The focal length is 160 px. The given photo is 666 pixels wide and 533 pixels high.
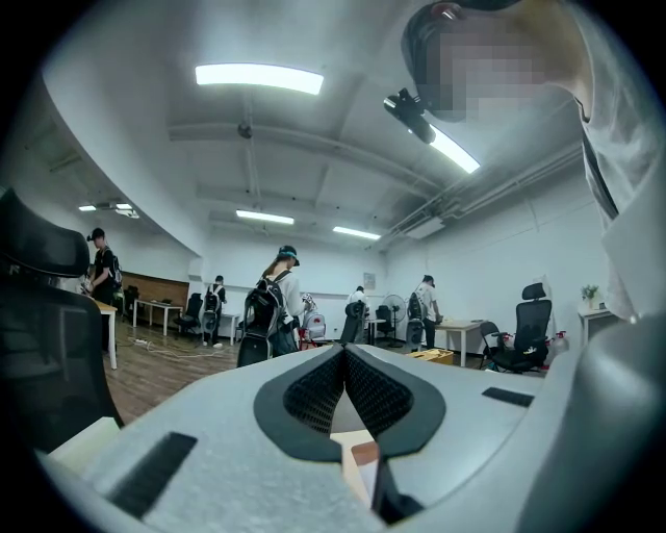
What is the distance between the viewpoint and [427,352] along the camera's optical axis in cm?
66.1

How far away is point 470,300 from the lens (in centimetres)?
258.1

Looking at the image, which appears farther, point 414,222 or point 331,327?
point 331,327

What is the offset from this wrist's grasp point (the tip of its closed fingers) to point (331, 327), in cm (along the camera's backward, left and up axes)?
(-426.5, 24.8, -169.7)

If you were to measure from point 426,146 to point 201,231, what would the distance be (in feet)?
16.952

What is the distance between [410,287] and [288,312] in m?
3.806

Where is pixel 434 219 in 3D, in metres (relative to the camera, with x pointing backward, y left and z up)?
(-2.933, -1.978, 1.003)

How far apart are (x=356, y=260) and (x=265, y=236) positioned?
2.839m

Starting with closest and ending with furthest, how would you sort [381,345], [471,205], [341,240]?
[471,205]
[381,345]
[341,240]

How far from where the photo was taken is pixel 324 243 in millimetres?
4785

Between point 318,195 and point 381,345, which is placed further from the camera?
point 381,345

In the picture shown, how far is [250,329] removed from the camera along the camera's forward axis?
1078mm

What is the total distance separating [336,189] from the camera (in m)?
3.155

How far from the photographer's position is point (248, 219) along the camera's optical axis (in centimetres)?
378.2

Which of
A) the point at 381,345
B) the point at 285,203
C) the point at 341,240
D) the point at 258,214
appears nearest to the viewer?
the point at 258,214

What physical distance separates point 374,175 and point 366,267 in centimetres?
304.3

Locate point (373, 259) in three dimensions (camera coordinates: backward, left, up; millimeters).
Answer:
(-5198, -1116, 244)

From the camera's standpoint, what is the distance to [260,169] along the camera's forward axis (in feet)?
8.326

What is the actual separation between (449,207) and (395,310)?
290.3 cm

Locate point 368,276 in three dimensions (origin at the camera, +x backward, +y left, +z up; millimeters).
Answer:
(-5037, -944, -305)

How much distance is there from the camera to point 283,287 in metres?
1.217

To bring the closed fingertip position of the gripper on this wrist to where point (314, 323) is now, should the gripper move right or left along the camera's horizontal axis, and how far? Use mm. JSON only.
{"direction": "left", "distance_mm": 256}

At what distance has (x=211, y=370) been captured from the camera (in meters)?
1.725

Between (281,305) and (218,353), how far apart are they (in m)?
2.703

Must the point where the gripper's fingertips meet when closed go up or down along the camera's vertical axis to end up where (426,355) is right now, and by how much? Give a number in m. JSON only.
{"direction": "down", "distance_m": 0.350}

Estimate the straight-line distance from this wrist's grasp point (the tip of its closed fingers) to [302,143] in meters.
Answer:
2.882
